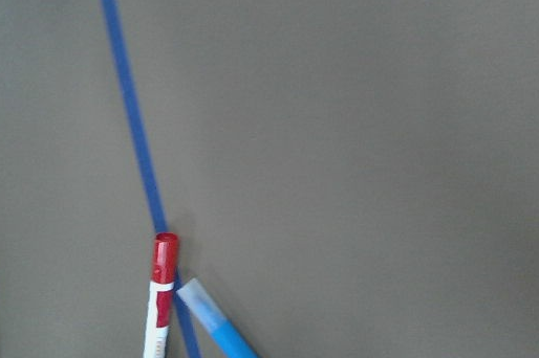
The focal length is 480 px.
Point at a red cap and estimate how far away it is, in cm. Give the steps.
Pixel: (166, 246)
Opposite edges: (163, 283), (167, 233)
Size in pixels = sqrt((167 - 163)^2 + (283 - 233)^2) = 50 px
Real size ≈ 3.3 cm
Distance from the camera = focal length * real size / size in pixels = 480 * 3.3 / 50 = 31.7 cm
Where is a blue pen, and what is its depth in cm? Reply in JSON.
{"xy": [194, 294], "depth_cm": 31.6}
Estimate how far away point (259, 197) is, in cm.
29.2
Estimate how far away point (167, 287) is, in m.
0.320
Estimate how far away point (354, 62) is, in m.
0.254
